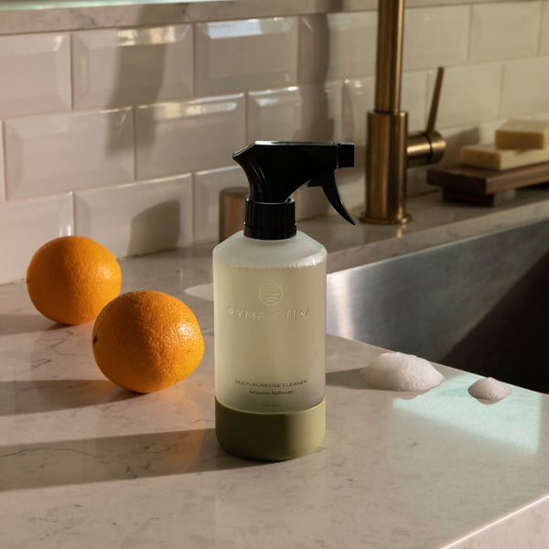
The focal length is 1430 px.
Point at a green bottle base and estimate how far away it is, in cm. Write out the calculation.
Position in the image: (270, 432)
Endpoints: (215, 432), (325, 431)
Apparent size = sqrt((325 - 215)**2 + (432 - 431)**2) = 110 px
True size ~ 7.4 cm
Distance from the camera = focal length * true size / apparent size = 1430 * 7.4 / 110 = 96.2 cm
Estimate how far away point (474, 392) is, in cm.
108.0
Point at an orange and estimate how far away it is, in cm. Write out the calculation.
Position in the image: (146, 340)
Endpoints: (91, 339), (203, 343)
Apparent size = sqrt((203 - 91)**2 + (343 - 339)**2) = 112 px
True size ~ 8.2 cm
Distance from the camera = focal length * true size / apparent size = 1430 * 8.2 / 112 = 104.7 cm
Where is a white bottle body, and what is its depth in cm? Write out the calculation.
Position in the image: (270, 323)
Endpoints: (270, 241), (270, 413)
Apparent size = 413 - 241 = 172 px
True size ~ 11.3 cm
Distance from the camera = focal length * true size / apparent size = 1430 * 11.3 / 172 = 93.9 cm
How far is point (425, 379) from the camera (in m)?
1.092
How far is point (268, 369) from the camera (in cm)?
93.7
